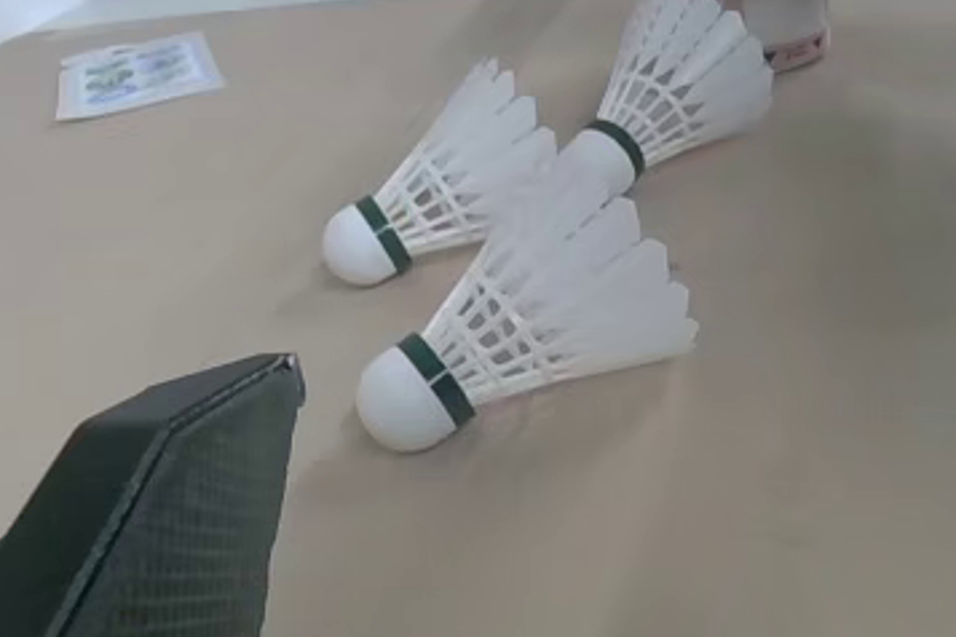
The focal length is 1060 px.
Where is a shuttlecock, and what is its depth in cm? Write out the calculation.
Position in the image: (483, 151)
Edge pixels: (357, 283), (531, 98)
Size in pixels = sqrt((531 - 357)^2 + (283 - 98)^2) = 254 px
Actual size: about 8.4 cm
Distance from the camera = focal length * actual size / size in pixels = 1060 * 8.4 / 254 = 35.1 cm
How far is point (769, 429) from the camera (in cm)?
24.8
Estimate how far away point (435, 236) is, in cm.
32.8
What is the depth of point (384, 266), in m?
0.325
